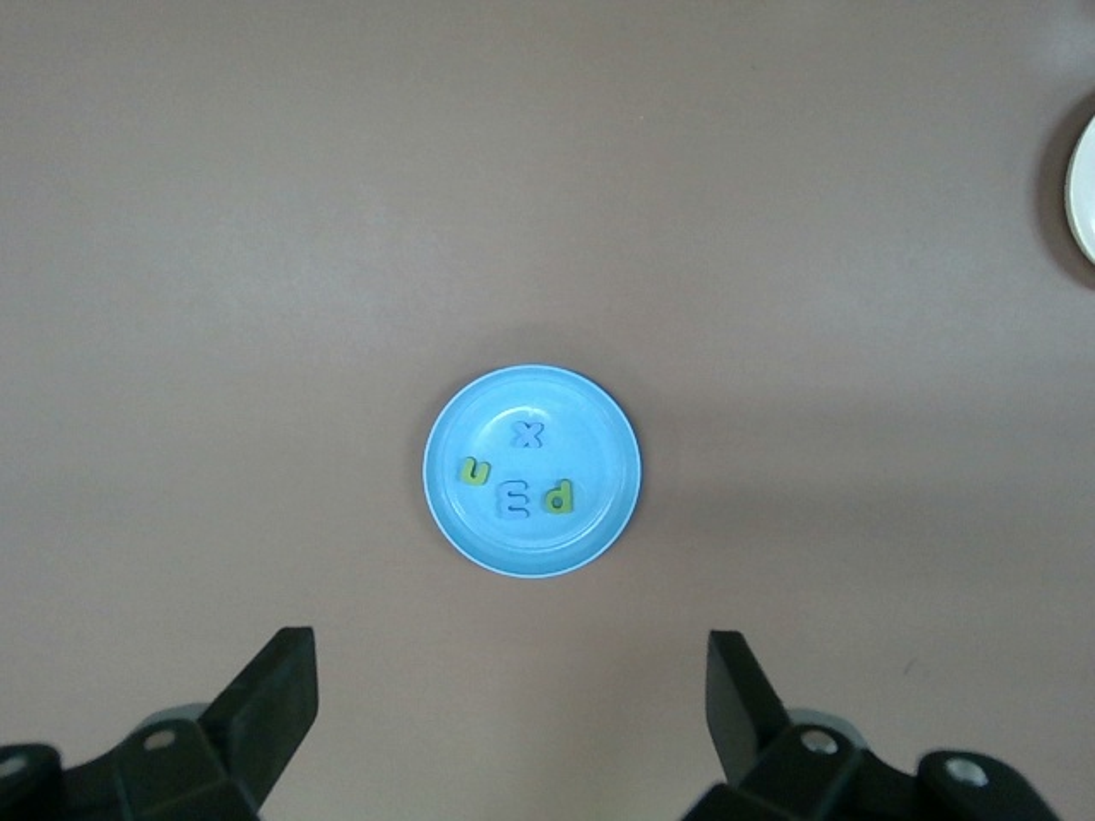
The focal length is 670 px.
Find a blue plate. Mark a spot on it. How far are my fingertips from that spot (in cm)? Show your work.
Where the fingertips would meet: at (511, 668), depth ≈ 16.4 cm
Blue plate: at (531, 466), depth ≈ 63.0 cm
Forward = object depth − fingertip depth = 63.0 − 16.4 = 46.6 cm
Right of the fingertips ≈ -1.0 cm
Down from the fingertips ≈ -1.6 cm
Total distance = √(forward² + right² + down²) = √(46.6² + (-1.0)² + (-1.6)²) = 46.6 cm
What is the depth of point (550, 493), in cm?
63.2
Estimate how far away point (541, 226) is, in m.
0.608
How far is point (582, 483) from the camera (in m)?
0.632
